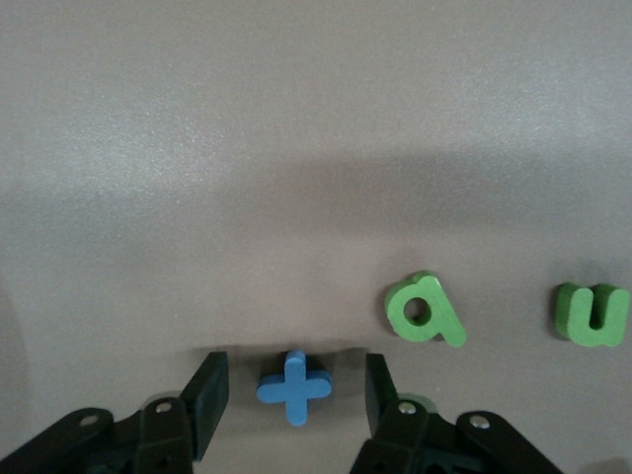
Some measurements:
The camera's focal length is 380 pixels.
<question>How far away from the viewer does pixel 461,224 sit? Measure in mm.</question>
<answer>149</answer>
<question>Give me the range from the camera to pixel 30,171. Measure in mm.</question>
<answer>144</answer>
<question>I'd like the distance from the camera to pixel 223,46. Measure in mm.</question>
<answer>137</answer>
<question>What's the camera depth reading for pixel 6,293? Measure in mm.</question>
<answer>153</answer>
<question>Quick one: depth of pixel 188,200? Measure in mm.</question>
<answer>147</answer>
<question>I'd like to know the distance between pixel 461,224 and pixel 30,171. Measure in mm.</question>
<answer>167</answer>
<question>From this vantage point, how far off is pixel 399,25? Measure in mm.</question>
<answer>136</answer>
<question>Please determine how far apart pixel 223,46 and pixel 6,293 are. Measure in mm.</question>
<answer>130</answer>
